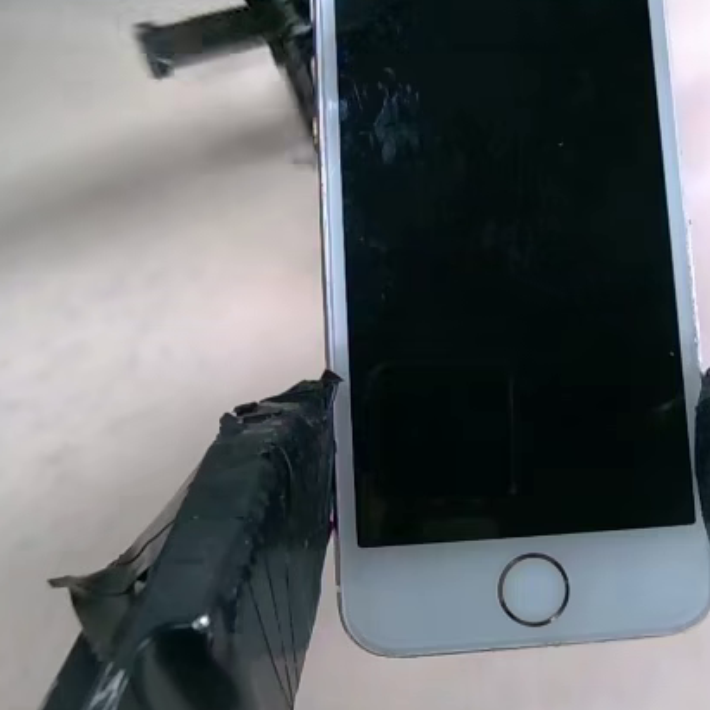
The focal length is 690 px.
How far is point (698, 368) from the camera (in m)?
0.098
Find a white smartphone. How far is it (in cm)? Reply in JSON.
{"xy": [510, 287], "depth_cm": 9.7}
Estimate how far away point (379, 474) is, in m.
0.094
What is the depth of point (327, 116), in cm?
10.0
